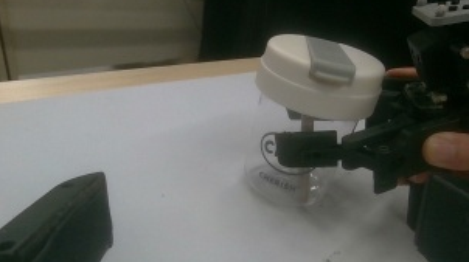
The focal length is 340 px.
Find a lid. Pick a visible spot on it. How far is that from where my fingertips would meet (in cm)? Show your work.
Where the fingertips would meet: at (257, 186), depth ≈ 11.4 cm
Lid: at (319, 75), depth ≈ 18.9 cm
Forward = object depth - fingertip depth = 18.9 - 11.4 = 7.5 cm
Right of the fingertips ≈ 4.1 cm
Down from the fingertips ≈ -5.8 cm
Straight-line distance = sqrt(forward^2 + right^2 + down^2) = sqrt(7.5^2 + 4.1^2 + (-5.8)^2) = 10.3 cm
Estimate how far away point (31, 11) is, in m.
1.276
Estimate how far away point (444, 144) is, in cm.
17.9
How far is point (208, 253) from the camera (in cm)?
21.6
